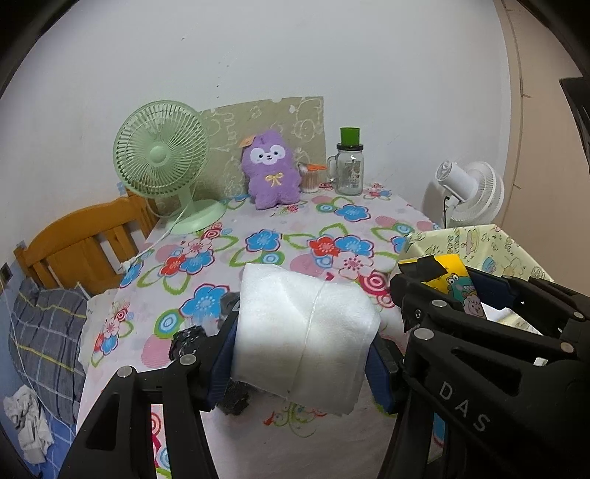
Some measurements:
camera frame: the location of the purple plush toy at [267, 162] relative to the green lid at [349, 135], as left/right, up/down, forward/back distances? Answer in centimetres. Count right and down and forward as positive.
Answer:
(-21.0, 7.2, 2.6)
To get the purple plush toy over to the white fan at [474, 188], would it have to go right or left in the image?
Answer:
right
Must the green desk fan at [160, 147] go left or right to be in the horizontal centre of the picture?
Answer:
right
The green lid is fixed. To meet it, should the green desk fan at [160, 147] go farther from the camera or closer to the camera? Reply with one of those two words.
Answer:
farther
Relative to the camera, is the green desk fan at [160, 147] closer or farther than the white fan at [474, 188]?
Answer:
closer
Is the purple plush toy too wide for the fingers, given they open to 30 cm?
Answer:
no
